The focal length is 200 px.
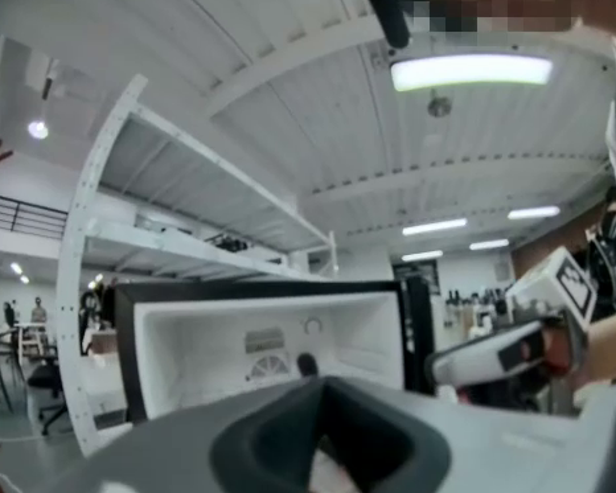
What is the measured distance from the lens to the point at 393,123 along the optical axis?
174.4cm

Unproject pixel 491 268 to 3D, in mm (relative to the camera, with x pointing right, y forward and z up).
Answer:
(5060, 4255, -447)

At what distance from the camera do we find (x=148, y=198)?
0.965m

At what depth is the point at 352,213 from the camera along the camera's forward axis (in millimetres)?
3567

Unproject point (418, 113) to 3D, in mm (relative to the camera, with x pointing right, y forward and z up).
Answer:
(995, 1578, 1291)

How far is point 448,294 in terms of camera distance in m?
4.727

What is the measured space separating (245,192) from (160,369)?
0.976 meters

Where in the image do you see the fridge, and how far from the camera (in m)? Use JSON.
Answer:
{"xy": [269, 339], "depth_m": 0.404}

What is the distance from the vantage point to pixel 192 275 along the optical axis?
0.935 meters

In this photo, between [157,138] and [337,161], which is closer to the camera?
[157,138]

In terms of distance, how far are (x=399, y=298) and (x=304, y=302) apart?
182 mm

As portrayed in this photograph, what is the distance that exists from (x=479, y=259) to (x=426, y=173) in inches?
161.83

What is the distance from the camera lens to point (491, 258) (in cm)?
433.1

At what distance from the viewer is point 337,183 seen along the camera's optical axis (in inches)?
107.97

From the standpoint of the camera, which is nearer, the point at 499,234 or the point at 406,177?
the point at 406,177

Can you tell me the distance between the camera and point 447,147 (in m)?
1.940

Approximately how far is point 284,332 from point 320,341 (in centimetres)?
9.5

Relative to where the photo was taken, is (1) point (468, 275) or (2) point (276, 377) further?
(1) point (468, 275)
